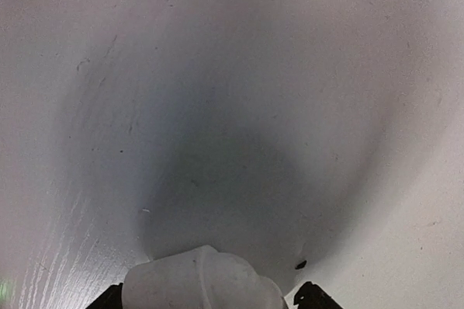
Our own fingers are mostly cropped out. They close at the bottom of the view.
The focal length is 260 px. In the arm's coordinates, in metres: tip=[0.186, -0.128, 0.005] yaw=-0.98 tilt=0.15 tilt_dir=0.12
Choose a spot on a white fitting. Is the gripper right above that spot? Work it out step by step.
White fitting: at (202, 295)
Spot straight below the gripper: (217, 298)
Error right in the image ≈ -0.005 m
Error up in the image ≈ 0.021 m
Image right, in the arm's axes = (cos(yaw), sin(yaw)) = (cos(-0.98), sin(-0.98)) = (0.557, -0.830)
Image up, in the arm's axes = (-sin(yaw), cos(yaw)) = (0.830, 0.557)
Move = error right · image right + error up · image up = -0.005 · (0.557, -0.830) + 0.021 · (0.830, 0.557) = (0.015, 0.016) m
Target = tip + move = (0.186, -0.128) + (0.015, 0.016) = (0.201, -0.112) m
Distance to move = √(0.015² + 0.016²) = 0.022 m
Lined up (within 0.02 m)? 0.022 ≥ 0.02, so no
